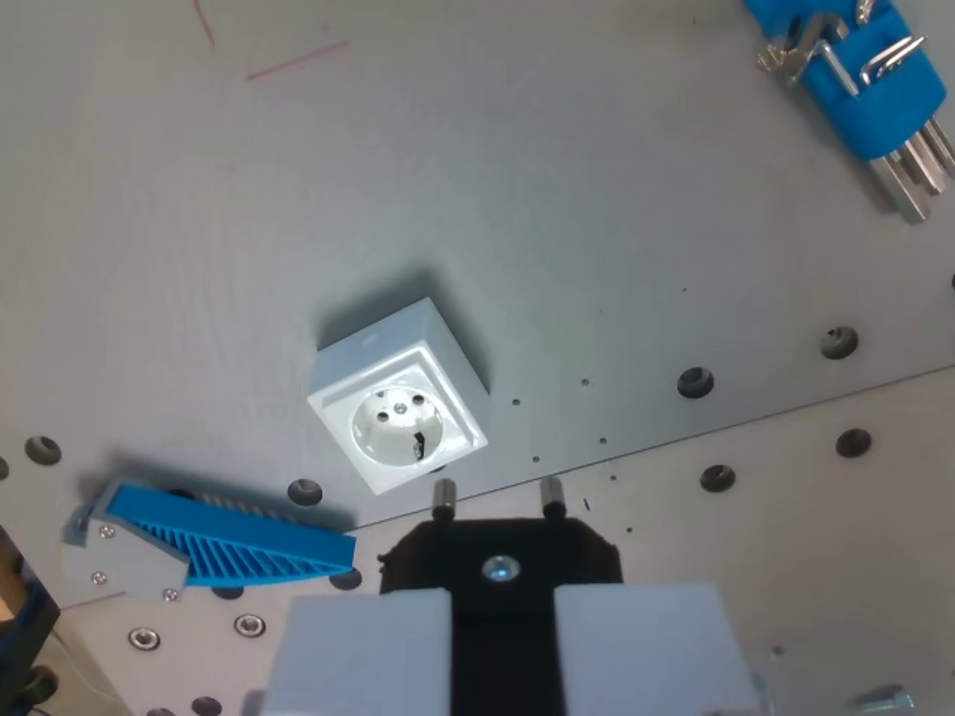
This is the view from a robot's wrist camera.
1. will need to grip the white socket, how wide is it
Somewhere near 7.3 cm.
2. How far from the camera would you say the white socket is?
I'd estimate 41.1 cm.
